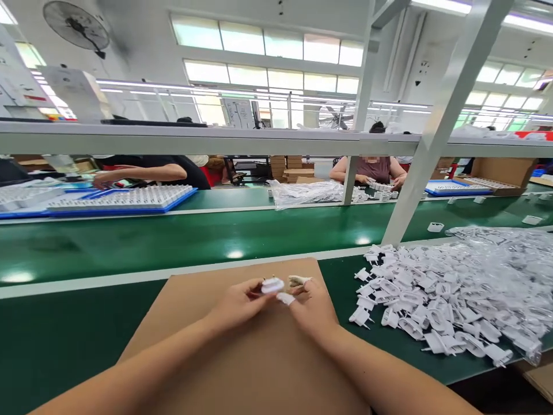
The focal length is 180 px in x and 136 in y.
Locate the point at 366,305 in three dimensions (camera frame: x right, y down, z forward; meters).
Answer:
(0.200, 0.291, 0.360)

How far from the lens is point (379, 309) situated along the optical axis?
349 millimetres

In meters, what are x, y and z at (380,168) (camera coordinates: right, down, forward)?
(0.788, -0.397, 1.236)

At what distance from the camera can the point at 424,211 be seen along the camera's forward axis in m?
0.797

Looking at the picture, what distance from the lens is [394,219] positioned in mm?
473

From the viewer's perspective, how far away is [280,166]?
3172 mm

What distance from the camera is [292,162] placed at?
3.166m

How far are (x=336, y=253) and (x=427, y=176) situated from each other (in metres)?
0.390

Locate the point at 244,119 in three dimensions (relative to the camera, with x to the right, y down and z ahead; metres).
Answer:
(-0.436, -1.744, 2.930)

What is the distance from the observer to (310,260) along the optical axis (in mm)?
531

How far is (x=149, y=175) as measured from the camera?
1.064 m

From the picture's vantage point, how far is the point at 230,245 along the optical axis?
3.079 feet

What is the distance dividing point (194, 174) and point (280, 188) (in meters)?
0.693

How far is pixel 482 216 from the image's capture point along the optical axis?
0.723 meters

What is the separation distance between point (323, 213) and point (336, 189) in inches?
9.92

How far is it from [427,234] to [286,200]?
68.3 cm
